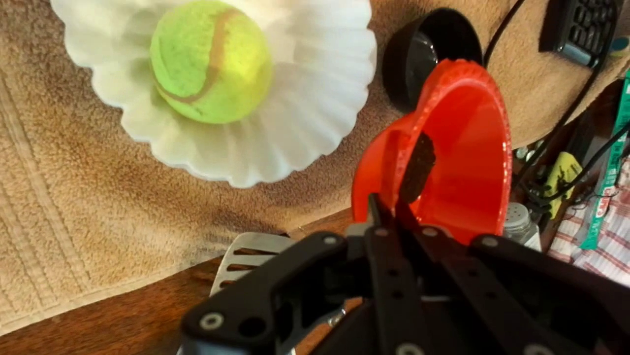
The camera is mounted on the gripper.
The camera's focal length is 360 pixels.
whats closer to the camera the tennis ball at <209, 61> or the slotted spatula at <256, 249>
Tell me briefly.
The tennis ball is closer.

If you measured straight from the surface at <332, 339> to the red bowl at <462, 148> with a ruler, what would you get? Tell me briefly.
My estimate is 17.4cm.

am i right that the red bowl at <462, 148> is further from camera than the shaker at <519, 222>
Nope

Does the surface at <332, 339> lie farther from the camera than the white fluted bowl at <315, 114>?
Nope

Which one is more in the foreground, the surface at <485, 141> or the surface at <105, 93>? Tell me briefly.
Should be the surface at <105, 93>.

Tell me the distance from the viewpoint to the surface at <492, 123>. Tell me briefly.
20.6cm.

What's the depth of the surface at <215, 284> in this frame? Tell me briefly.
23.9cm, roughly.

